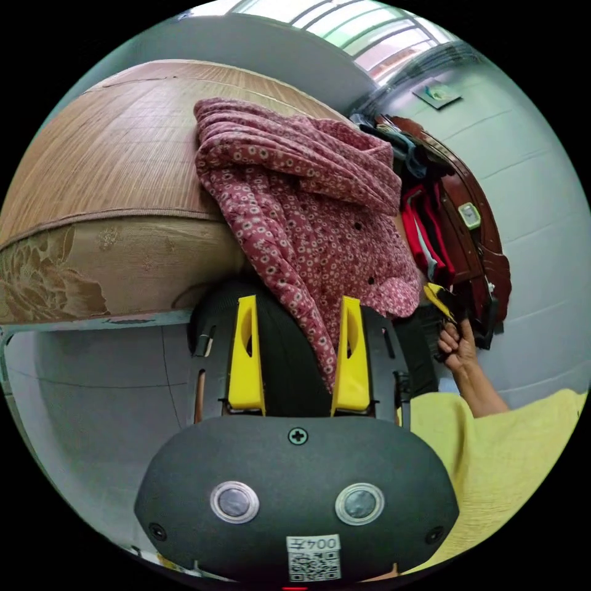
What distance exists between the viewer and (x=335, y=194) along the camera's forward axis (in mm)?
279

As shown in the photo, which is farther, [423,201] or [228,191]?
[423,201]

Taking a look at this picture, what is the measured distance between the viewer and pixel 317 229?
0.286 metres

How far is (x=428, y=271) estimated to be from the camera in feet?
2.215

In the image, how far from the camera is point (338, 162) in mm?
244

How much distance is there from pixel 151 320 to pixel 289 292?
0.305 metres

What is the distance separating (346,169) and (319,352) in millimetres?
314

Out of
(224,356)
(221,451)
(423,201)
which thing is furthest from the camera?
(423,201)

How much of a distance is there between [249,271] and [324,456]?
244 millimetres

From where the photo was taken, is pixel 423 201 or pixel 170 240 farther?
pixel 423 201

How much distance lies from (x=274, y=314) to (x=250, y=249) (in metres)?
0.085

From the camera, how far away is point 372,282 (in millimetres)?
387

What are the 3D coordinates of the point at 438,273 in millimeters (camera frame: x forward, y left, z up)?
(649, -651, 135)

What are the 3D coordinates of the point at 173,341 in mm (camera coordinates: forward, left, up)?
(601, 508, -161)

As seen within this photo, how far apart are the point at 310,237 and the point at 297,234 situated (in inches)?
0.96

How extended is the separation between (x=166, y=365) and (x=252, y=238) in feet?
2.249

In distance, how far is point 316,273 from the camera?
0.296 metres

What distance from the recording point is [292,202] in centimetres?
24.9

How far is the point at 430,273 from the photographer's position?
67.0cm

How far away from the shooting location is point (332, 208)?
12.28 inches

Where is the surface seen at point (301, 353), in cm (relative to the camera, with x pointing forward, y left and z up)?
(20.5, -0.5, -6.1)

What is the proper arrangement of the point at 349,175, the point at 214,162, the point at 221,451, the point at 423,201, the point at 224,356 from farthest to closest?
the point at 423,201 → the point at 349,175 → the point at 214,162 → the point at 224,356 → the point at 221,451

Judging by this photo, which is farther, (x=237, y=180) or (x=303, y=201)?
(x=303, y=201)
